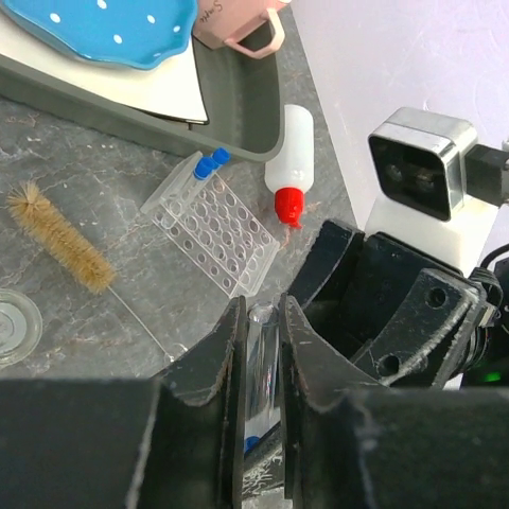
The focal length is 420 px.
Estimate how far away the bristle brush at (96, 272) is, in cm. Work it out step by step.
Physical span ≈ 2.4 cm
Endpoints: (83, 284), (108, 262)
Span in pixels = √((108 − 83)² + (284 − 262)²) = 33 px
Depth = focal length × physical span / span in pixels = 420 × 2.4 / 33 = 30.5 cm
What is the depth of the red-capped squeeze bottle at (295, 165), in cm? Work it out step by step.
Physical span ≈ 5.8 cm
Endpoints: (265, 165), (313, 165)
Span in pixels = 313 − 265 = 48 px
Depth = focal length × physical span / span in pixels = 420 × 5.8 / 48 = 50.8 cm
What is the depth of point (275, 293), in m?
0.483
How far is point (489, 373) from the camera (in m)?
0.246
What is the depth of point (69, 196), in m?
0.332
